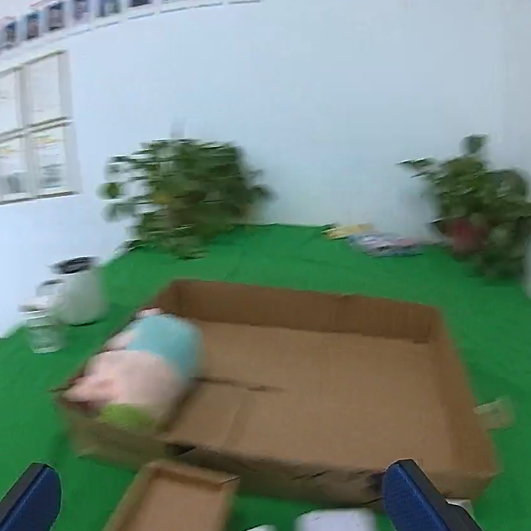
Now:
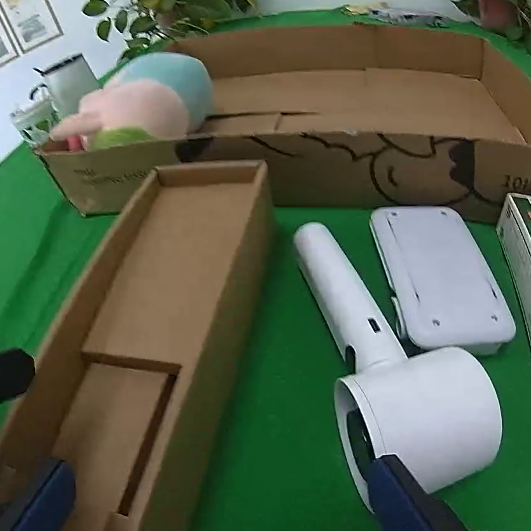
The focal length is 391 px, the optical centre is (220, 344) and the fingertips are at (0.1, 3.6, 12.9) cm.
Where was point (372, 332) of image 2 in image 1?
out of view
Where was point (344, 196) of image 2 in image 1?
[288, 492]
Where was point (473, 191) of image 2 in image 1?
[383, 498]
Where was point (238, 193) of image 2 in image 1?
[211, 495]
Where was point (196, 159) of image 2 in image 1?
[183, 459]
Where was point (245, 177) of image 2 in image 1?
[217, 485]
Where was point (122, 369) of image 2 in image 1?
out of view
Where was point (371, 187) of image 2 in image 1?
[307, 490]
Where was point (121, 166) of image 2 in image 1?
[124, 441]
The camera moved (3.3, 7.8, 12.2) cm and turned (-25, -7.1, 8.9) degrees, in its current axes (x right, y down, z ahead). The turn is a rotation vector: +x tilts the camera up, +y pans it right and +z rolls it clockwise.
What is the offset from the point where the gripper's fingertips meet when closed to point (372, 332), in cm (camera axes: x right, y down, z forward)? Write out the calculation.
Match in image 1: out of view, so can't triangulate
Depth ~ 17.4 cm
Right of the camera ~ 7.2 cm
Down from the camera ~ -0.5 cm
Offset = (right, down, depth) - fingertips = (7.2, -0.5, 17.4) - (0.1, 3.6, 12.9) = (7.1, -4.1, 4.5) cm
Between the fingers? no
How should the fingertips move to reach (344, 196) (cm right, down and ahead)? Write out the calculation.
Match in image 1: (288, 492)
Lens distortion: too large to triangulate
Depth ~ 26.3 cm
Right of the camera ~ 9.1 cm
Down from the camera ~ -10.8 cm
Offset = (right, down, depth) - fingertips = (9.1, -10.8, 26.3) - (0.1, 3.6, 12.9) = (9.0, -14.4, 13.4) cm
Between the fingers? no
